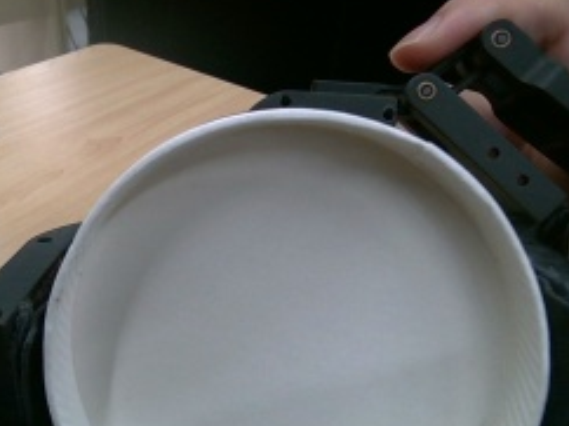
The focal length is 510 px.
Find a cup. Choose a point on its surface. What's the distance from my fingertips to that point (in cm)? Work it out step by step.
Where the fingertips would meet: at (268, 256), depth: about 11.2 cm
Cup: at (290, 318), depth: about 8.2 cm
Forward = object depth - fingertip depth = 8.2 - 11.2 = -3.0 cm
Right of the fingertips: about 0.1 cm
Down from the fingertips: about 1.0 cm
Straight-line distance = sqrt(forward^2 + right^2 + down^2) = sqrt((-3.0)^2 + 0.1^2 + 1.0^2) = 3.2 cm
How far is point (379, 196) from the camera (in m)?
0.08
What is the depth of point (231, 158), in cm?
8.0
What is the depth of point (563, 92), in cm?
11.9
